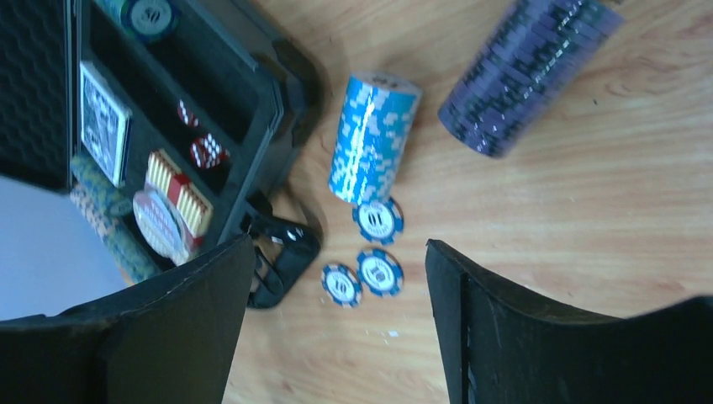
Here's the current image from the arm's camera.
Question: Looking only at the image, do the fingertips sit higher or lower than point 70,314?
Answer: Higher

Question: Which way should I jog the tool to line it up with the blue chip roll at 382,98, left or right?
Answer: Right

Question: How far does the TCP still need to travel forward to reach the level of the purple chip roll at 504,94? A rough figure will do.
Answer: 4 cm

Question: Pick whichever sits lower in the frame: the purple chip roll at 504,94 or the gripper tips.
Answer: The gripper tips

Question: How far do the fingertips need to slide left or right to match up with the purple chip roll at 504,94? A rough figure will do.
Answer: Right by 7 cm

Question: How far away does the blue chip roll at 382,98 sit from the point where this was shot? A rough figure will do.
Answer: 18 cm

